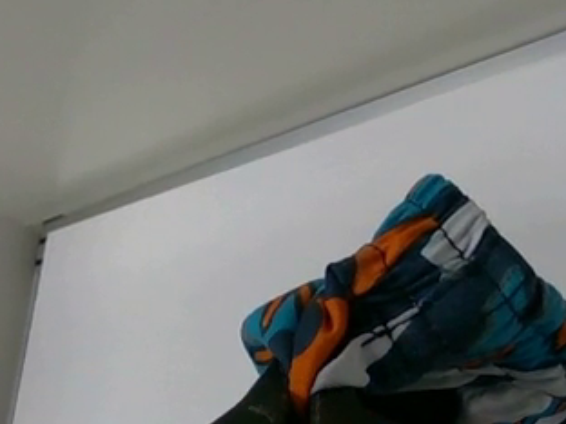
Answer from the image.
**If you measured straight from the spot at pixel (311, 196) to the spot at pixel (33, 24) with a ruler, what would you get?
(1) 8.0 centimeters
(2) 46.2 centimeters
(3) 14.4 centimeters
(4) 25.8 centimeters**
4

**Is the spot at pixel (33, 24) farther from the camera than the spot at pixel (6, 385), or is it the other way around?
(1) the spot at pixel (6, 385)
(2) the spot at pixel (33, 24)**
1

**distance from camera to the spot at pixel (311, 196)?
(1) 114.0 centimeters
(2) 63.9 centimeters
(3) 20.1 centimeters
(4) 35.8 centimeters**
2

